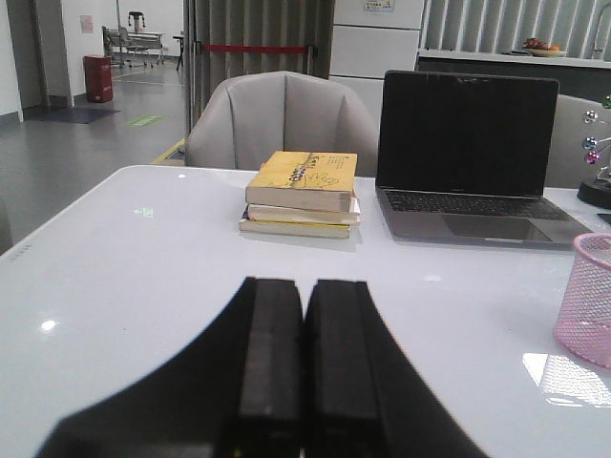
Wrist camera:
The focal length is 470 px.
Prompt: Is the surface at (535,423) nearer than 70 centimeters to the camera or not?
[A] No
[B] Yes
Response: B

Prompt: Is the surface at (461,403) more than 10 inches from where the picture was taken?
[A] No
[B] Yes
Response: B

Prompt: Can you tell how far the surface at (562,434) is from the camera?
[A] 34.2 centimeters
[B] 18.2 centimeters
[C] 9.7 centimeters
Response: A

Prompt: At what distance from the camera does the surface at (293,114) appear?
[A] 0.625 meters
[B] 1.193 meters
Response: B

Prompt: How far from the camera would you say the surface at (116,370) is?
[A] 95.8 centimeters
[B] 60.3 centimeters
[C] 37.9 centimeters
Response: C

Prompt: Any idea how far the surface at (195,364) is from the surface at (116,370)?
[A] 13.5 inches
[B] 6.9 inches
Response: A

